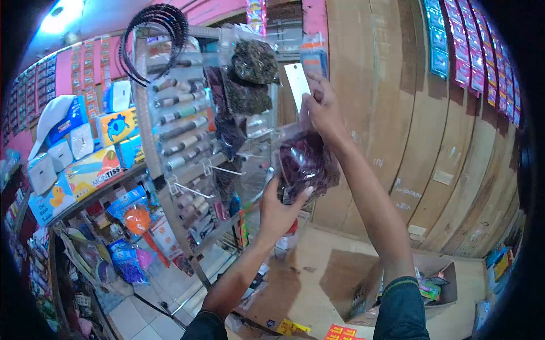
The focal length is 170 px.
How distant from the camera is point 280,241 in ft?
2.185

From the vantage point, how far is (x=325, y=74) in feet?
1.572

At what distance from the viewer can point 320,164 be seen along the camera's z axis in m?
0.319

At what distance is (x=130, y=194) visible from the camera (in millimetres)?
488

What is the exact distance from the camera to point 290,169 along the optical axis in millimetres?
312

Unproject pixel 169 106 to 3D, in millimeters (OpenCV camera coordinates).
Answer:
(-216, -142, 331)

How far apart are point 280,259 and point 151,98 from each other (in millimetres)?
791

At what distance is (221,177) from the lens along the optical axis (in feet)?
1.846

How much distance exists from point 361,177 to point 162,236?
92.5cm

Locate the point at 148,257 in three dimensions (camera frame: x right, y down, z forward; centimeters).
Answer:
(-53.8, 40.4, 59.2)

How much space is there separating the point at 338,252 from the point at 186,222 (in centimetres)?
73.4

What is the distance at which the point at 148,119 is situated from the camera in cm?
28.8

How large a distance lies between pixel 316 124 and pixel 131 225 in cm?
68.4

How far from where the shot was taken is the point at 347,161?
268mm

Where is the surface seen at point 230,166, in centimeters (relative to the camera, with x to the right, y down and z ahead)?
(-11.7, -1.1, 56.6)

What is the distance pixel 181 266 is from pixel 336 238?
38.83 inches

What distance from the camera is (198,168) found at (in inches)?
18.91

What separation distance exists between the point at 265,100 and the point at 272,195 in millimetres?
262
